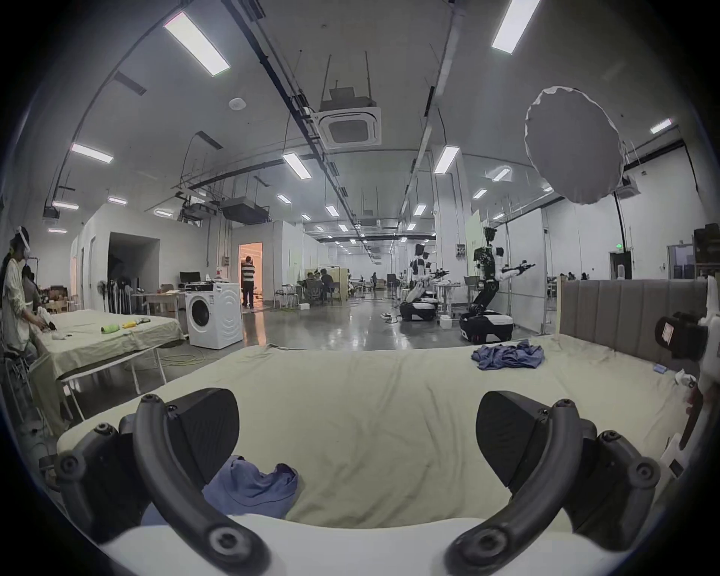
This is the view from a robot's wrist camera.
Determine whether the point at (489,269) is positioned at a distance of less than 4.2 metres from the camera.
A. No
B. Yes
B. Yes
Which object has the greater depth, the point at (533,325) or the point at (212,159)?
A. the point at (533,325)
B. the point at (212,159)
B. the point at (212,159)
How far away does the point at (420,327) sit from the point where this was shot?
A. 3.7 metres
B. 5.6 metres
A. 3.7 metres
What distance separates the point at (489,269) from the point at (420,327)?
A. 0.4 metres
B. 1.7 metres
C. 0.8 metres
B. 1.7 metres
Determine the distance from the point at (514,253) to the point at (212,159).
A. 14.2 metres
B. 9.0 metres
B. 9.0 metres
